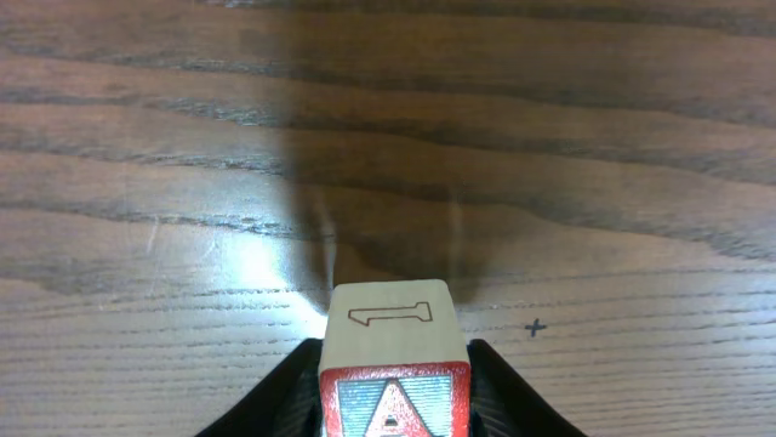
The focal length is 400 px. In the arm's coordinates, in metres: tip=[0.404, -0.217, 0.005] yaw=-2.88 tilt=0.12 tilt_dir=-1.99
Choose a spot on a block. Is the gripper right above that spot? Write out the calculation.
Block: pixel (394, 369)
Where the gripper would land: (387, 358)
Error right in the picture ≈ 0.001 m
Error up in the picture ≈ 0.012 m, after correcting for the viewing angle (in raw pixels, the point is below the landing spot)
Picture right, in the arm's axes = (cos(yaw), sin(yaw)) = (cos(-2.88), sin(-2.88)) = (-0.966, -0.259)
Picture up, in the arm's axes = (-sin(yaw), cos(yaw)) = (0.259, -0.966)
Move = error right × picture right + error up × picture up = 0.001 × (-0.966, -0.259) + 0.012 × (0.259, -0.966) = (0.002, -0.012) m
Target = tip + move = (0.404, -0.217) + (0.002, -0.012) = (0.406, -0.229) m
Distance to move = √(0.002² + (-0.012)²) = 0.012 m
Lined up (within 0.02 m)? 0.012 < 0.02, so yes
